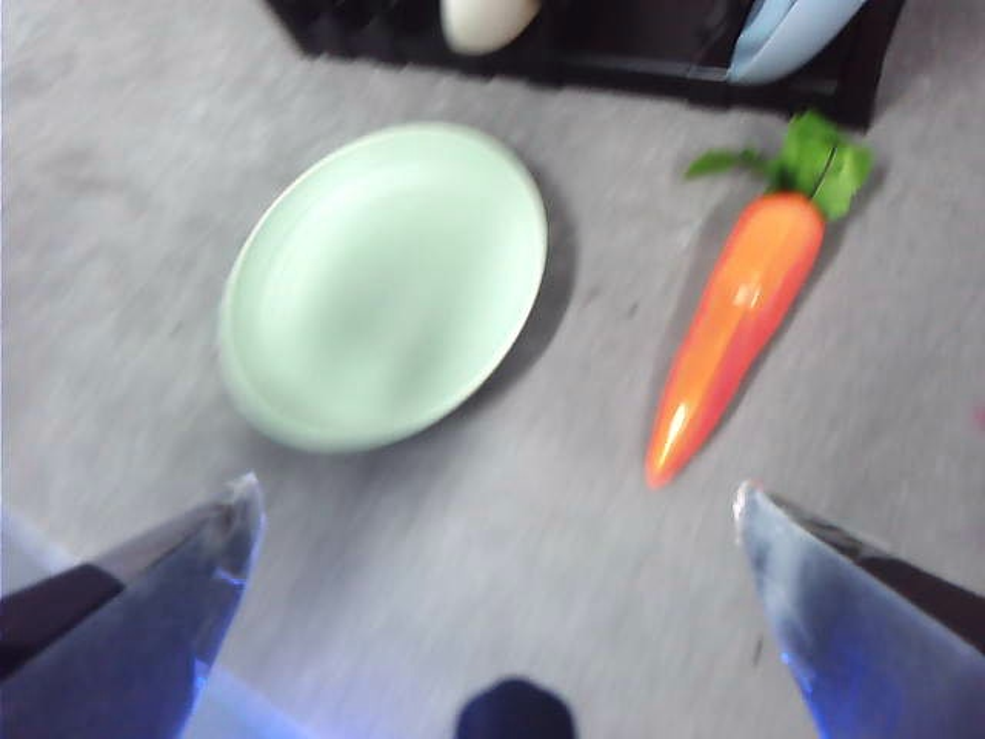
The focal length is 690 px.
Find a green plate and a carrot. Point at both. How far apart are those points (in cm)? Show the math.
Green plate: at (380, 288), depth ≈ 41.8 cm
Carrot: at (771, 250), depth ≈ 31.1 cm
Gap in the image plane ≈ 19.4 cm
Depth gap = 41.8 − 31.1 = 10.7 cm
Distance = √(gap in the image plane² + depth gap²) = √(19.4² + 10.7²) = 22.2 cm
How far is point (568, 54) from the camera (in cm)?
41.4
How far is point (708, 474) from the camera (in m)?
0.317
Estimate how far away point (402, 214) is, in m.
0.436
